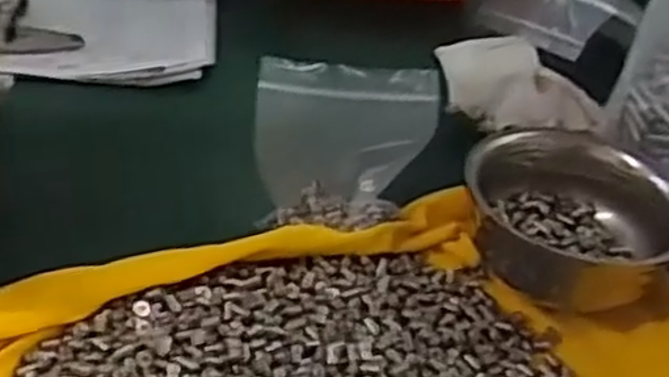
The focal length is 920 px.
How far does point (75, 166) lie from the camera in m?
0.69

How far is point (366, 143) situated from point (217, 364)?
0.15 metres

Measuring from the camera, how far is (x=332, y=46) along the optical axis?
874 millimetres

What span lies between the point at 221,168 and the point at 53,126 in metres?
0.13

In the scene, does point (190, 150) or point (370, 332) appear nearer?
point (370, 332)

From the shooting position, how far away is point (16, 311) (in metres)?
0.46

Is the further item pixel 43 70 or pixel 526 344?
pixel 43 70

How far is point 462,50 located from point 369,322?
317 mm

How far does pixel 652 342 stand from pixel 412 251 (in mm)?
141

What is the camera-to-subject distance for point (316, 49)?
0.87 m

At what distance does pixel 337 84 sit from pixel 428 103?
0.162 feet

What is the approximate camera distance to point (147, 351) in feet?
1.48

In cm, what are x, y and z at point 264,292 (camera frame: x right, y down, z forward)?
(-3.7, 5.5, 48.7)

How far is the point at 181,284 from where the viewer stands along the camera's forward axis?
490mm

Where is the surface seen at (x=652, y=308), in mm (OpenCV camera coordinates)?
(174, 66, 524)

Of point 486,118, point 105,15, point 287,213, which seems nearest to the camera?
point 287,213

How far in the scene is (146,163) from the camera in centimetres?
69.2

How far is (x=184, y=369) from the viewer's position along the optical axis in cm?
44.6

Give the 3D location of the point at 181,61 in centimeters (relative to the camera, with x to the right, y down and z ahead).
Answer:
(-11.4, -9.5, 68.2)

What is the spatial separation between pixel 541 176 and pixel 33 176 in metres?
0.38

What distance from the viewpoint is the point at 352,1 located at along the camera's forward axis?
85.7cm

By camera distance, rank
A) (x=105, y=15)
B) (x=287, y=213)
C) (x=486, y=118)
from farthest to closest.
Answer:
(x=105, y=15), (x=486, y=118), (x=287, y=213)

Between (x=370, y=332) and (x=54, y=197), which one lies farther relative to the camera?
(x=54, y=197)
